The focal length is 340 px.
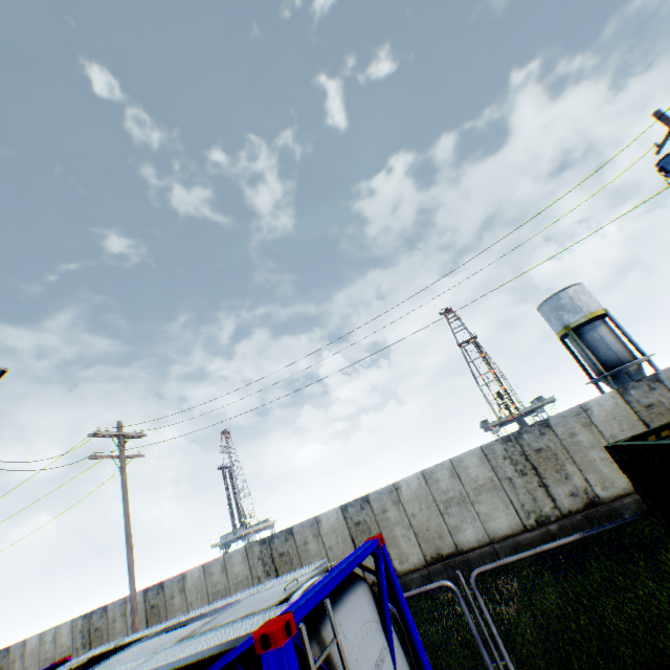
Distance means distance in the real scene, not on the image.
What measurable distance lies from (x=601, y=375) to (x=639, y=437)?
2803cm

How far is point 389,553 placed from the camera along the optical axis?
1265 centimetres

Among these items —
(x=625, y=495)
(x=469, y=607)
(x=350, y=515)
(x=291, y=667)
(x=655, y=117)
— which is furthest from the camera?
(x=350, y=515)

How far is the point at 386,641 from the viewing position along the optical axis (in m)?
3.79

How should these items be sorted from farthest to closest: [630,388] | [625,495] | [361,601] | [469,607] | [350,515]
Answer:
[350,515] → [630,388] → [625,495] → [469,607] → [361,601]

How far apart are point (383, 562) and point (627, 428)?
36.5 ft

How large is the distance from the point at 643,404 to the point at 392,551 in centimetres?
1010

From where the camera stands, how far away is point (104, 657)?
5230mm

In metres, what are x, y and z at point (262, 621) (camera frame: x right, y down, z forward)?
(-0.63, 2.48, 2.90)

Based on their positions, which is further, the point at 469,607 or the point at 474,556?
the point at 474,556

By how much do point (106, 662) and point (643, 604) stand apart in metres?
8.77

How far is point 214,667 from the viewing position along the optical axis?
2703 mm

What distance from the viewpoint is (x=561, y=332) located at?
29125 millimetres

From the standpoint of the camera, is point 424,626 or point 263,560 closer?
point 424,626

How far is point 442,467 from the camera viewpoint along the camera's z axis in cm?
1284

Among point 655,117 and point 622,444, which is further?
point 655,117

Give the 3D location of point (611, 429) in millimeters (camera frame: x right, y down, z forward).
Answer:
(9299, 3182, 11250)

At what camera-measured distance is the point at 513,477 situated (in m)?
11.9

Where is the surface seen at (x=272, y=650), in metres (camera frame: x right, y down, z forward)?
(-0.44, 2.25, 2.39)

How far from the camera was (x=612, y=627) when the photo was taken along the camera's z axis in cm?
600

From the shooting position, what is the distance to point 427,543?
12281mm

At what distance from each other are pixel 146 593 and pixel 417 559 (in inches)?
523

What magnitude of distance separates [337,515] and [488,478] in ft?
20.0
